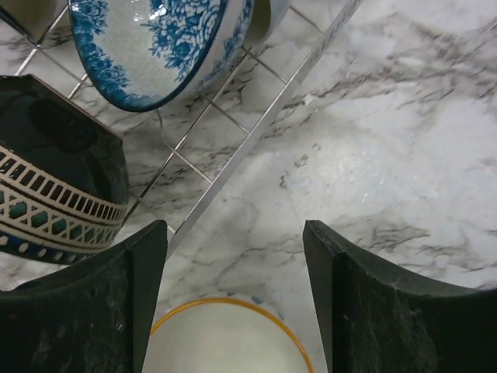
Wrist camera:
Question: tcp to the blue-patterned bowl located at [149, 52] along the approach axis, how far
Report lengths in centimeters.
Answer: Counting only the direction the gripper points, the blue-patterned bowl located at [149, 52] is ahead of the jaw tips by 10.5 cm.

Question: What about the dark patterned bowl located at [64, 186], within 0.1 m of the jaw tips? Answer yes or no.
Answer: Yes

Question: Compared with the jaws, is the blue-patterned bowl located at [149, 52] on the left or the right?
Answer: Compared with the jaws, the blue-patterned bowl located at [149, 52] is off to the left.

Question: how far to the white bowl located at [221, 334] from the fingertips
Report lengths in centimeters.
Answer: The white bowl located at [221, 334] lies roughly 10.1 cm from the fingertips.

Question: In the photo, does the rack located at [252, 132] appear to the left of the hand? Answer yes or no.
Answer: No

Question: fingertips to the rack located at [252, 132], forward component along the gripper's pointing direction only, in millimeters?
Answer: The forward distance from the fingertips along the gripper's pointing direction to the rack located at [252, 132] is 100 mm.

